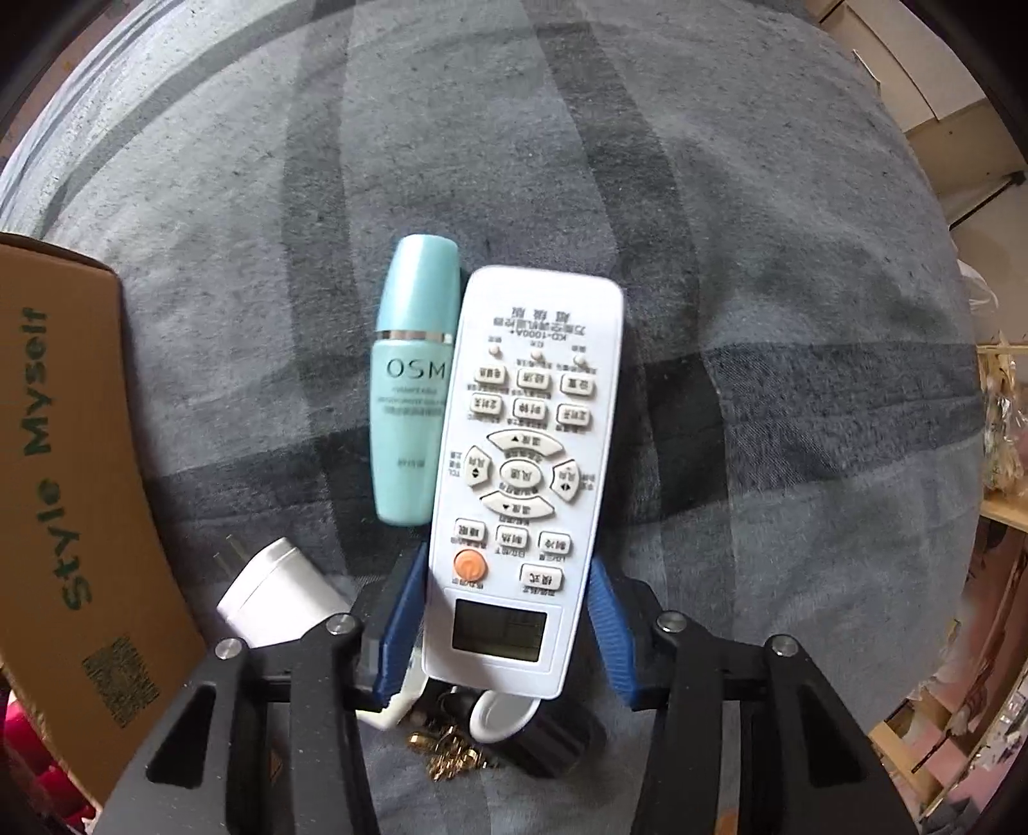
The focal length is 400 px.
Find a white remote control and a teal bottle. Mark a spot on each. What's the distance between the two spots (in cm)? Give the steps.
White remote control: pixel (524, 476), depth: about 10.6 cm
Teal bottle: pixel (412, 386), depth: about 10.8 cm
Offset in the image plane: about 4.0 cm
Depth offset = 10.8 - 10.6 = 0.2 cm
Straight-line distance = sqrt(offset in the image plane^2 + depth offset^2) = sqrt(4.0^2 + 0.2^2) = 4.0 cm
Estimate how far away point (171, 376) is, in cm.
12.6
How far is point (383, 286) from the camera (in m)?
0.12
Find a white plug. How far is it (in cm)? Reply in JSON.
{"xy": [277, 595], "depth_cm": 11.8}
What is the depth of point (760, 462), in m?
0.12
